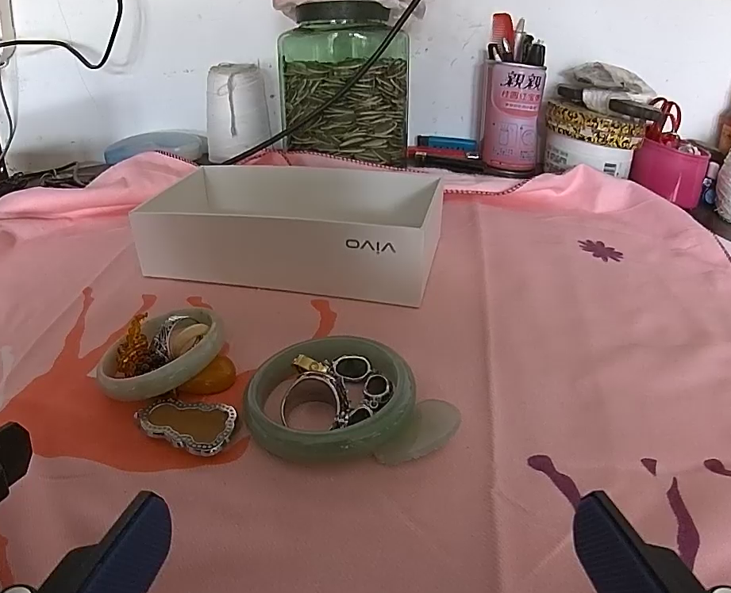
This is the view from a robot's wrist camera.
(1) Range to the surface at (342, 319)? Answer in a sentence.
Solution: The surface at (342, 319) appears at a camera distance of 0.26 m.
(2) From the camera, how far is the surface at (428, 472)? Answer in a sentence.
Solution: The surface at (428, 472) has a depth from the camera of 0.17 m.
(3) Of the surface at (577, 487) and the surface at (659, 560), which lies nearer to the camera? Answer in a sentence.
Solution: Of the surface at (577, 487) and the surface at (659, 560), the shallower in depth is the surface at (659, 560).
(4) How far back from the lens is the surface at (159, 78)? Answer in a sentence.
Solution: The surface at (159, 78) sits 0.55 m from the camera.
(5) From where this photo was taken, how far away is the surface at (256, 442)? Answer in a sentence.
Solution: The z-distance from the camera to the surface at (256, 442) is 0.18 m.
